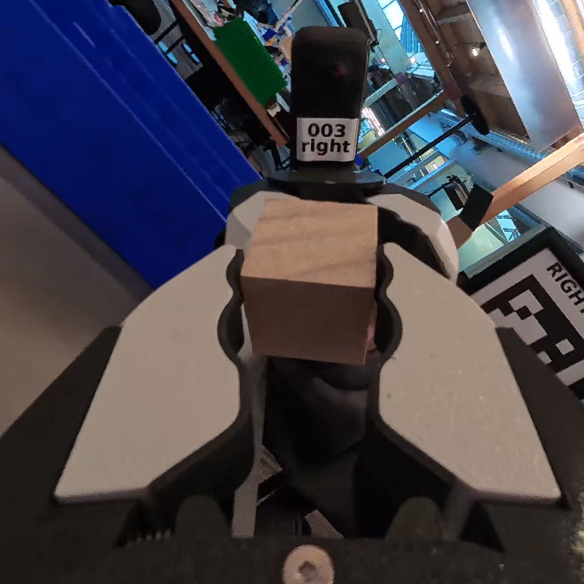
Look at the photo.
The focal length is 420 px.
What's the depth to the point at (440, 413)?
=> 7.2 cm
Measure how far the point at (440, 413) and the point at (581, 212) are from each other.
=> 541.6 cm
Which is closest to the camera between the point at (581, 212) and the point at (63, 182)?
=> the point at (63, 182)
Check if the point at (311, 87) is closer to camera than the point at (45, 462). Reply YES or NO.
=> NO
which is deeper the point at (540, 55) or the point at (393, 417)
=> the point at (540, 55)
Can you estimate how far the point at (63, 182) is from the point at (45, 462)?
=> 34.1 cm
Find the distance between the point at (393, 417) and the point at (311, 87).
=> 22.3 cm
